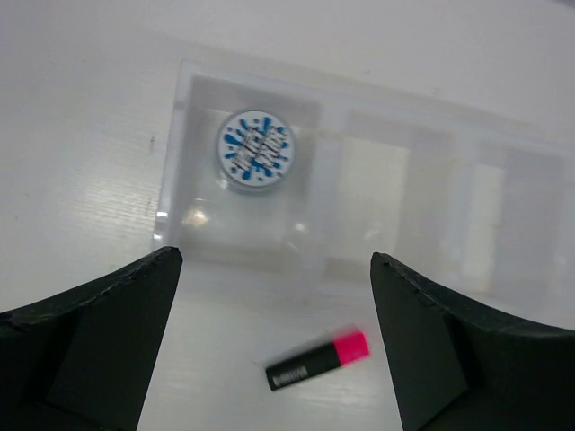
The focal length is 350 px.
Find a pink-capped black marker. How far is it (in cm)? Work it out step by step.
Position in the image: (346, 349)
Endpoints: (268, 380), (366, 341)
Apparent span = √((366 - 268)² + (380 - 341)²) = 105 px
Real span ≈ 10.3 cm
Depth = focal length × real span / apparent span = 350 × 10.3 / 105 = 34.3 cm
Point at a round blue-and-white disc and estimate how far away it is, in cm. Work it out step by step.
Position in the image: (256, 143)
Endpoints: (256, 110), (256, 190)
Apparent span = 190 - 110 = 80 px
Real span ≈ 6.1 cm
Depth = focal length × real span / apparent span = 350 × 6.1 / 80 = 26.7 cm
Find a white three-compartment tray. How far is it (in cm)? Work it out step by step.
Position in the image: (468, 201)
Endpoints: (358, 294), (388, 103)
Apparent span = √((388 - 358)² + (294 - 103)²) = 193 px
Real span ≈ 16.7 cm
Depth = focal length × real span / apparent span = 350 × 16.7 / 193 = 30.3 cm
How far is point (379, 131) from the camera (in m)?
0.33
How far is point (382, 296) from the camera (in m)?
0.13
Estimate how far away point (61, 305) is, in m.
0.09
